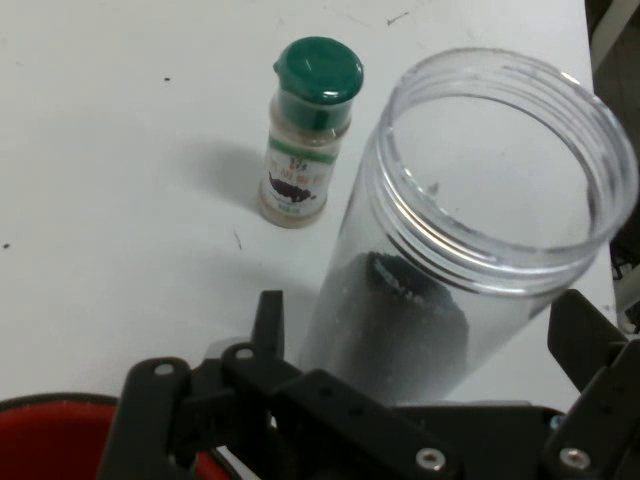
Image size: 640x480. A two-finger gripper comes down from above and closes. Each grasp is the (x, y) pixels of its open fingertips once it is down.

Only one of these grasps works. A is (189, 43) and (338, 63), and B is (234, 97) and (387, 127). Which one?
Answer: B

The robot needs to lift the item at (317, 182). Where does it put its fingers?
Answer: [[245, 102], [376, 127]]

